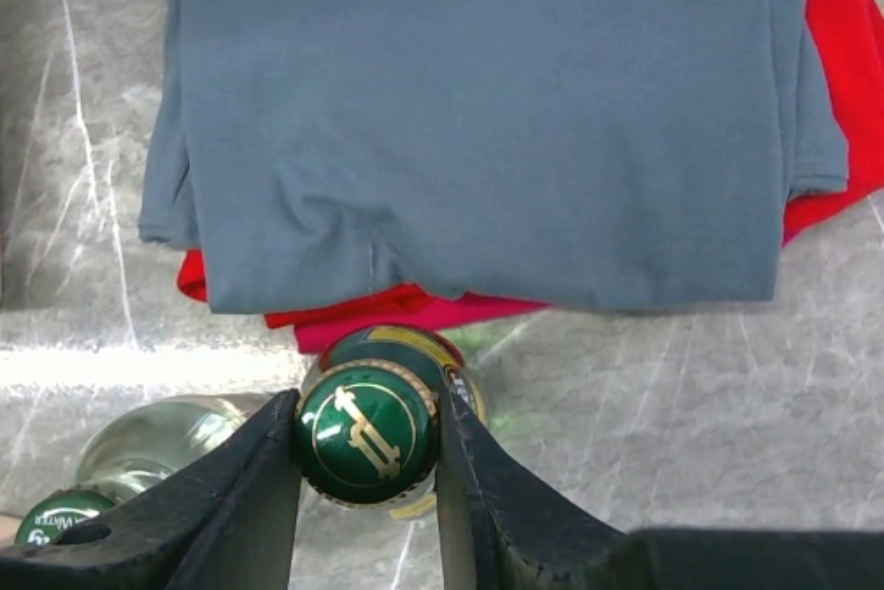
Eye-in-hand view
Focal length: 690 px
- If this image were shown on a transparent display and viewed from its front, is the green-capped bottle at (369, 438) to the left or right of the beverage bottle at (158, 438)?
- Right
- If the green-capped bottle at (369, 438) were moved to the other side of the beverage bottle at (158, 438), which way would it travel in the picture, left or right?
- Left
